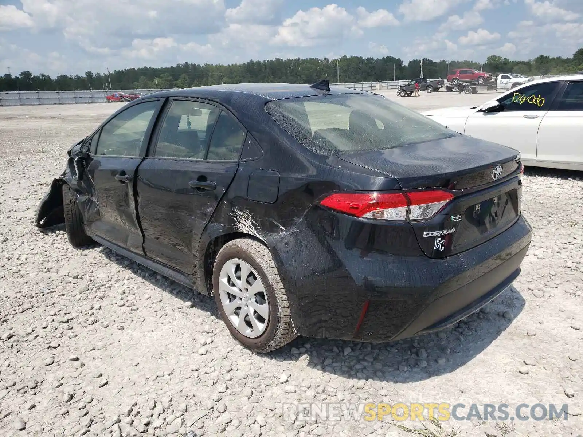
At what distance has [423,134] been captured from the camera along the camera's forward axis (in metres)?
3.02

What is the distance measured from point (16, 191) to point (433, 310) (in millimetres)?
7667

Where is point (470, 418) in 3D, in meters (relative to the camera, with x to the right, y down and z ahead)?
(0.92, 1.03, 2.29)

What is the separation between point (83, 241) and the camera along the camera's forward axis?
4.92m

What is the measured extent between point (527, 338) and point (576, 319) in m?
0.50

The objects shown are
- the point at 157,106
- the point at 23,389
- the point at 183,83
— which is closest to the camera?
the point at 23,389

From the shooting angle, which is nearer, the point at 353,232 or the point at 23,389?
the point at 353,232

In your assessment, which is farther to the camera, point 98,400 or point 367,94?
point 367,94

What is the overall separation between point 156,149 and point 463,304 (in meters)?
2.43

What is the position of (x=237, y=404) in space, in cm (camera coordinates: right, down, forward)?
(-30, 104, 248)

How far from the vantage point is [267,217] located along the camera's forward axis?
2559mm

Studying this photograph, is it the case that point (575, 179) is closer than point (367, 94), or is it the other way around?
point (367, 94)

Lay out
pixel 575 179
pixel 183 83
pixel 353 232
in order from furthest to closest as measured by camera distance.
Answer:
pixel 183 83
pixel 575 179
pixel 353 232

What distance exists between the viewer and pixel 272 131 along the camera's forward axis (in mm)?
2660

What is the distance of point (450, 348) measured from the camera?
2893mm

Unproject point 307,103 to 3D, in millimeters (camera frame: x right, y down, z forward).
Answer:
(110, -777, 3012)

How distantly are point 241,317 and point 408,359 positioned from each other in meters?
1.10

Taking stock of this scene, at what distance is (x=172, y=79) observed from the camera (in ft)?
245

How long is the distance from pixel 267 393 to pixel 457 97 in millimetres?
36713

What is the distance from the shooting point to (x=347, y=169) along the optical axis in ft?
7.61

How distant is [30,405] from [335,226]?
2.01 metres

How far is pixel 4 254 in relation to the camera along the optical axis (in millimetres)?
4863

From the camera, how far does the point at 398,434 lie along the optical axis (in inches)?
87.0
